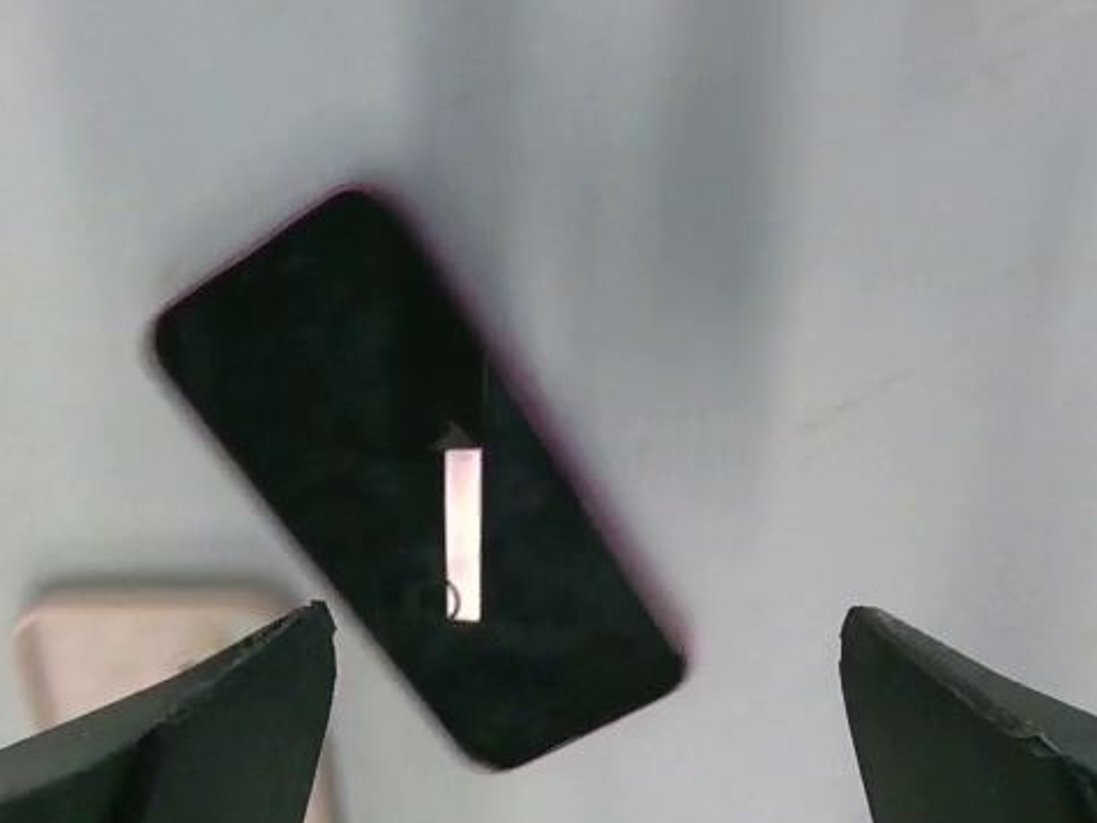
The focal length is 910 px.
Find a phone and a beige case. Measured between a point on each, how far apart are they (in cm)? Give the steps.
Phone: at (323, 356), depth ≈ 20.2 cm
Beige case: at (88, 644), depth ≈ 24.0 cm
Difference in the image plane ≈ 10.3 cm
Depth difference = 24.0 - 20.2 = 3.8 cm
Distance = √(difference in the image plane² + depth difference²) = √(10.3² + 3.8²) = 11.0 cm
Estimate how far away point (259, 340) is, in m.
0.201
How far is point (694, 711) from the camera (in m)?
0.244
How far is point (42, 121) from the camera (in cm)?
19.2
